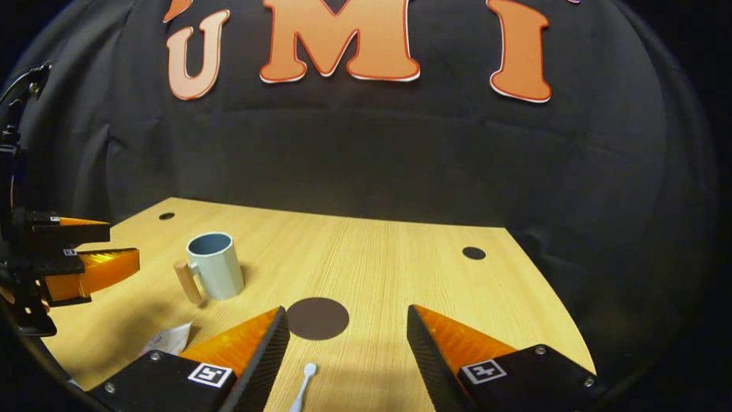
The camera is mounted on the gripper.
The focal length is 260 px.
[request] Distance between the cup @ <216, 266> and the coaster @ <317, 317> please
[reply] 15.5 cm
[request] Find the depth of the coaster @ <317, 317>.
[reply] 29.2 cm
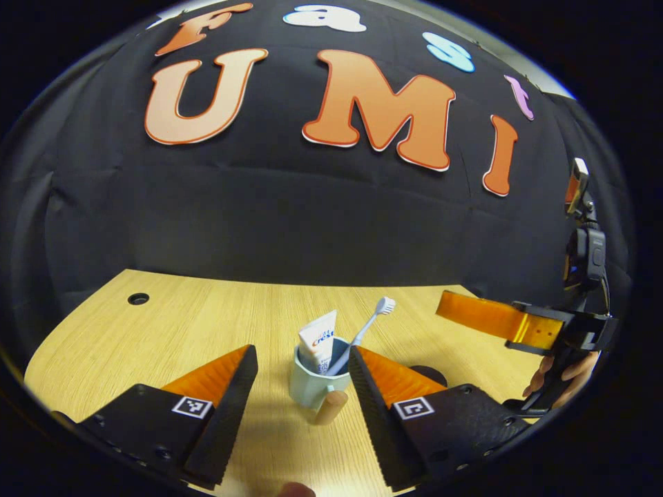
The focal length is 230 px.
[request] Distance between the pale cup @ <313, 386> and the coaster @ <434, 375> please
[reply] 25.0 cm
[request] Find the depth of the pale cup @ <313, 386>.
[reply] 20.0 cm
